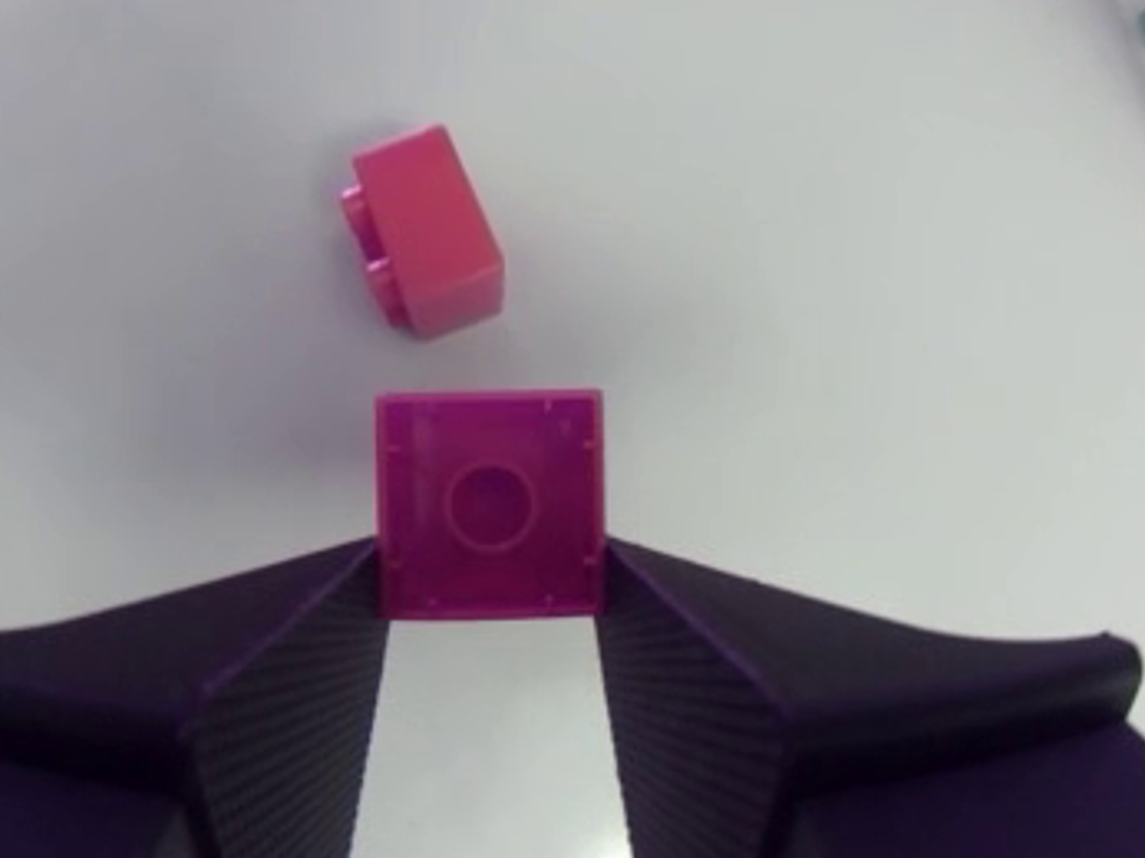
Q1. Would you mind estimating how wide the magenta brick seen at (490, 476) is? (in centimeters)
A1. about 3.1 cm

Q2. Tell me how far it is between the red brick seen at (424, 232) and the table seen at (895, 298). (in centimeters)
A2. about 11.5 cm

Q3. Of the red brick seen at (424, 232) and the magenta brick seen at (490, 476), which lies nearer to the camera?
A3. the magenta brick

